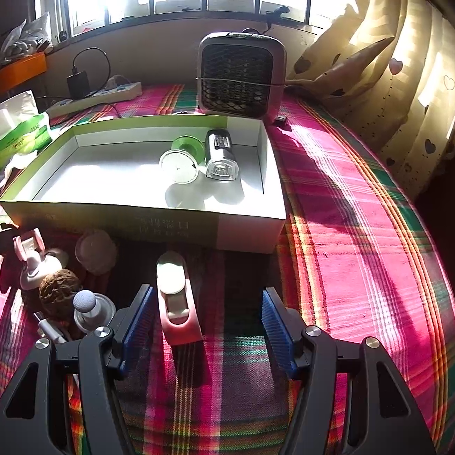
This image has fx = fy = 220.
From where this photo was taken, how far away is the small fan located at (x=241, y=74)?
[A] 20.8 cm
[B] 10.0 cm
A
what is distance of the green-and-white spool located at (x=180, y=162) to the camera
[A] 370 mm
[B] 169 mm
B
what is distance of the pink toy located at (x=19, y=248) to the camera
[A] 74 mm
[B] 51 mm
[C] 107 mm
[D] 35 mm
C
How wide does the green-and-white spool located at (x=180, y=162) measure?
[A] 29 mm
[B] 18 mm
A
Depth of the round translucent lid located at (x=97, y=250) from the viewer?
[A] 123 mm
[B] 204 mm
A
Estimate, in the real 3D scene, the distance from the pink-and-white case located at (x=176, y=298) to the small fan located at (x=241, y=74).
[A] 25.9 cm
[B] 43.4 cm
A
